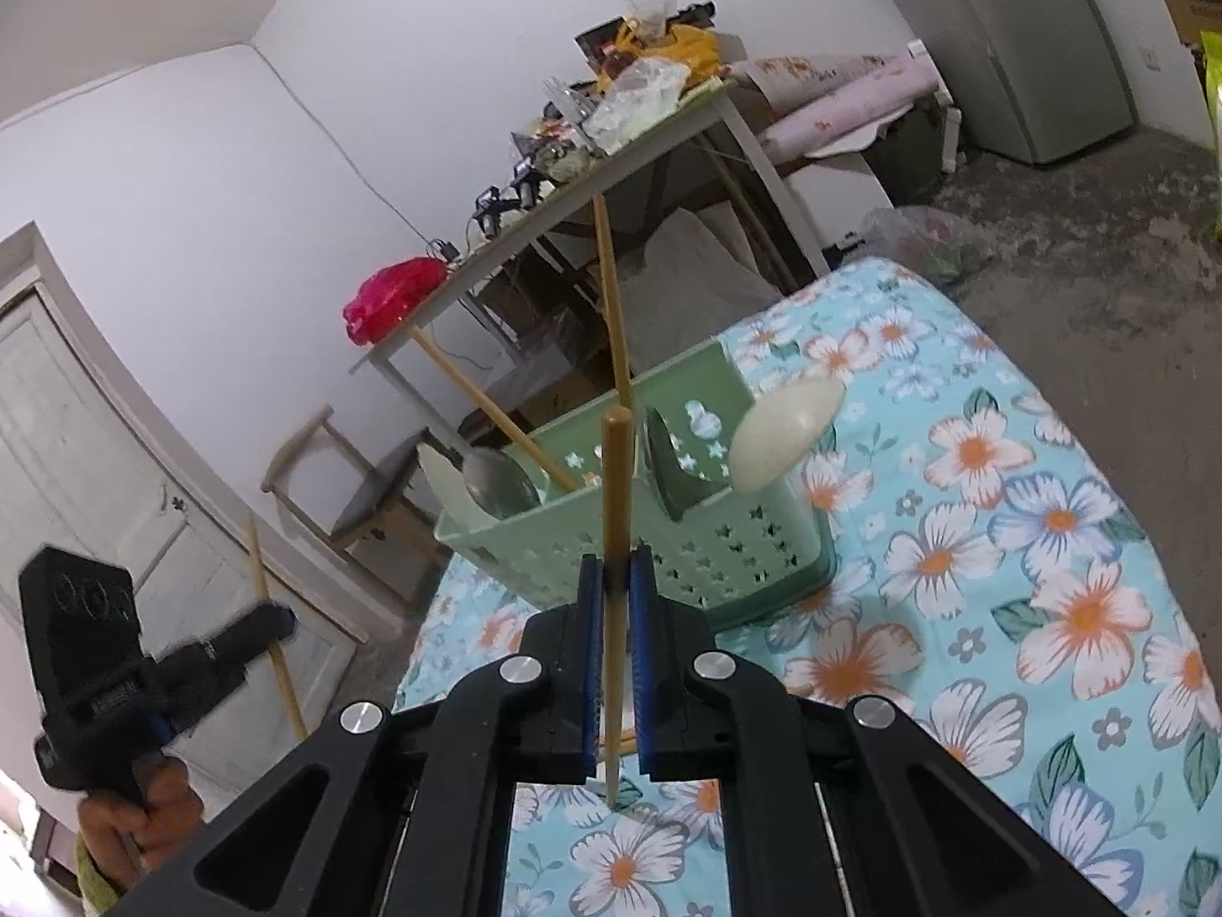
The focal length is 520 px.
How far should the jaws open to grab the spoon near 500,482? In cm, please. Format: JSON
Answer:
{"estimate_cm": 3}
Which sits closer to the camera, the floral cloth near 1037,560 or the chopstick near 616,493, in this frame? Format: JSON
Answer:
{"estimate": "chopstick"}
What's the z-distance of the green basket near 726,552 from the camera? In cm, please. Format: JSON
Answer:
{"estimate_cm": 25}
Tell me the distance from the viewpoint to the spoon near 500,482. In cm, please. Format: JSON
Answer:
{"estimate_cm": 25}
